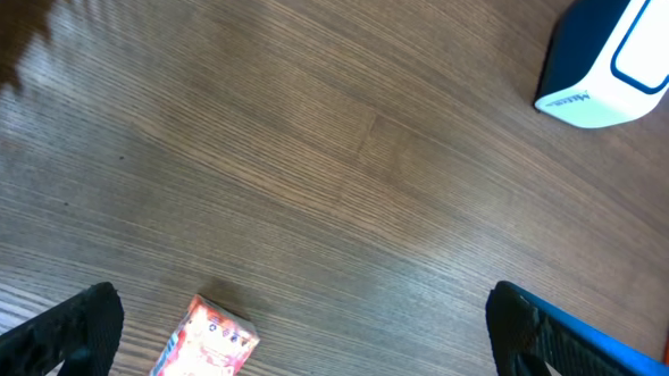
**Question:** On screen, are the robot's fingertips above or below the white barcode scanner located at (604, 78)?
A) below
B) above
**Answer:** A)

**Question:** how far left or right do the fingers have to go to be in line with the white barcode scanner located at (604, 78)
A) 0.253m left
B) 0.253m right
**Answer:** B)

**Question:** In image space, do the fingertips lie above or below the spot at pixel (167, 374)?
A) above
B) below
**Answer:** A)

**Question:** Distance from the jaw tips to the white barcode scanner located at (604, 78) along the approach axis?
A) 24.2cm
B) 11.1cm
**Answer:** A)

